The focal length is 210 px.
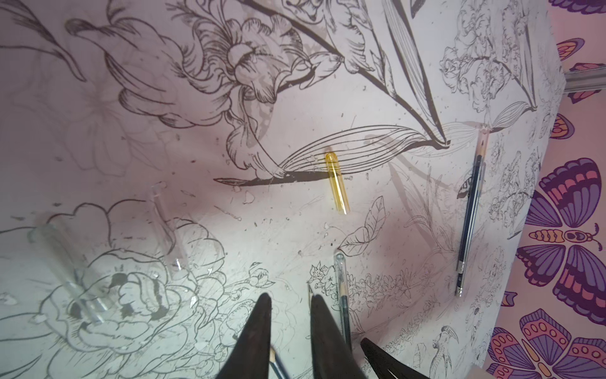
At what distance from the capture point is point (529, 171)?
0.457m

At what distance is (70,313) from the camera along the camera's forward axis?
99mm

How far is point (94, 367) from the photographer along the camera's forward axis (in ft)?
0.351

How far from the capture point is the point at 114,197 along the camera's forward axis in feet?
0.329

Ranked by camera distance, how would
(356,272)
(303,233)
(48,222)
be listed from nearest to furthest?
(48,222)
(303,233)
(356,272)

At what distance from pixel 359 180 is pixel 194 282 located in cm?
14.2

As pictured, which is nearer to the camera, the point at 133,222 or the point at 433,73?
the point at 133,222

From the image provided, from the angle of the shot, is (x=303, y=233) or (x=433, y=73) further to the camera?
(x=433, y=73)

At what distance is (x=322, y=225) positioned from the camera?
0.171 m

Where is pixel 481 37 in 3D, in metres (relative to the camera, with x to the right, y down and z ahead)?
(0.230, -0.169, 0.257)

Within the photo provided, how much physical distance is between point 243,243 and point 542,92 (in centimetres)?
62.4

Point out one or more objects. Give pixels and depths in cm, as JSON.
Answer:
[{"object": "yellow cover", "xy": [336, 182], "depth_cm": 17.2}]

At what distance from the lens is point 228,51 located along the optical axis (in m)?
0.116

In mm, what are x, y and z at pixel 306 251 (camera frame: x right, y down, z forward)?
(11, 48, 167)

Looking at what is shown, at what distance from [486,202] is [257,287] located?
1.339 feet

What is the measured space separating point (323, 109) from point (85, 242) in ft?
0.497

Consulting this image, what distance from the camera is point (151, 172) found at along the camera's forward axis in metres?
0.106

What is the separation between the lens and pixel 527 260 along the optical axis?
1.739 feet
